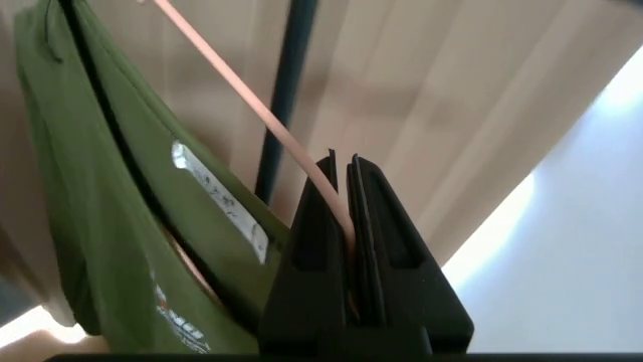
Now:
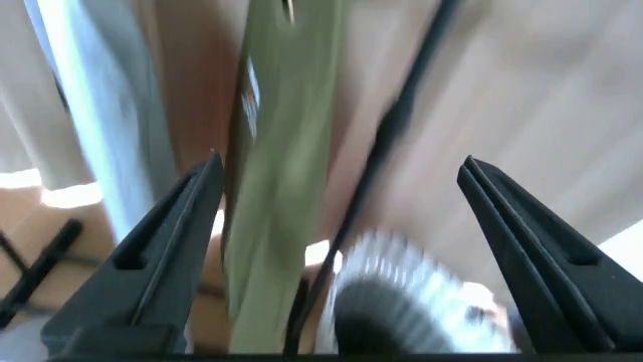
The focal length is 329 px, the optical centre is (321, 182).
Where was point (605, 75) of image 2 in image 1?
[432, 116]
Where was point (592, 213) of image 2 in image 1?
[452, 219]
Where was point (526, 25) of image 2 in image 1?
[362, 87]
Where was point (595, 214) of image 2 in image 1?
[454, 220]
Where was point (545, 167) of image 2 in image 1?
[408, 191]
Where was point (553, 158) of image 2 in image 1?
[412, 183]
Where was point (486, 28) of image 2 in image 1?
[329, 94]
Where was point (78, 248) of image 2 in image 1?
out of view
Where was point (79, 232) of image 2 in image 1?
out of view
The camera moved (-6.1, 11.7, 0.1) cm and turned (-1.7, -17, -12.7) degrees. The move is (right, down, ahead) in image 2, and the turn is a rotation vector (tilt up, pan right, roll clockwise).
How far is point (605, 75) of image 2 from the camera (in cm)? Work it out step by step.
In image 1: (432, 116)
Lens distortion: small
Without the rotation = (432, 116) rotated by (1.7, 17, 12.7) degrees = (574, 136)
Disparity in y = 136 - 75 = 61 px
Pixels from centre = 136 - 182 = -46 px
Depth = (focal length * move down - pixels from centre * move ahead) / disparity = (329 * 11.7 - (-46) * 0.1) / 61 = (3849.3 - (-4.6)) / 61 = 3853.9 / 61 = 63.2 cm
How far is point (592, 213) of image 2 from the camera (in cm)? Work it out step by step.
In image 1: (452, 219)
Lens distortion: small
Without the rotation = (452, 219) rotated by (1.7, 17, 12.7) degrees = (569, 260)
Disparity in y = 260 - 213 = 47 px
Pixels from centre = 260 - 182 = 78 px
Depth = (focal length * move down - pixels from centre * move ahead) / disparity = (329 * 11.7 - 78 * 0.1) / 47 = (3849.3 - 7.8) / 47 = 3841.5 / 47 = 81.7 cm
